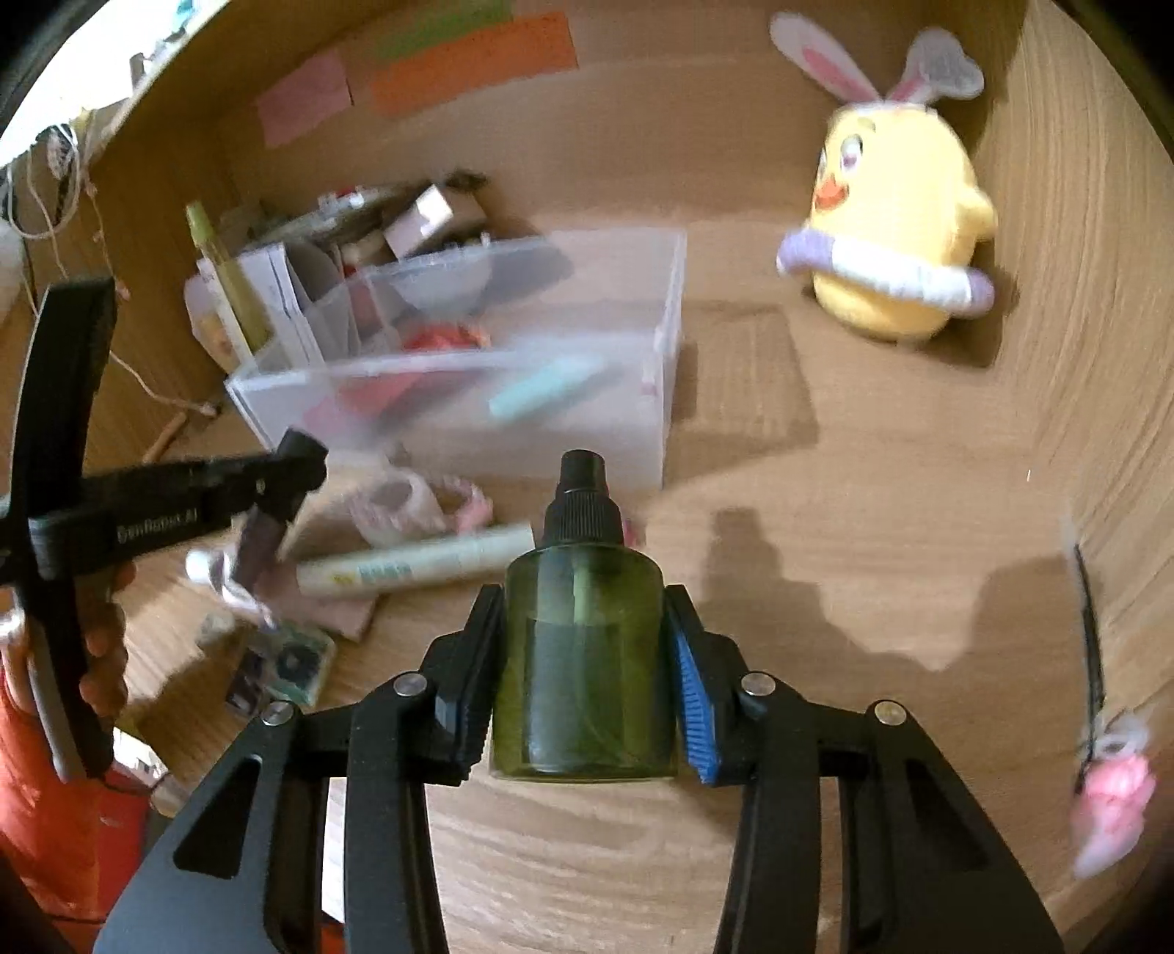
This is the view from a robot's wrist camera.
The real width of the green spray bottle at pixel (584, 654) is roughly 4 cm.
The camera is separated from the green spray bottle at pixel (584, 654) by 9 cm.
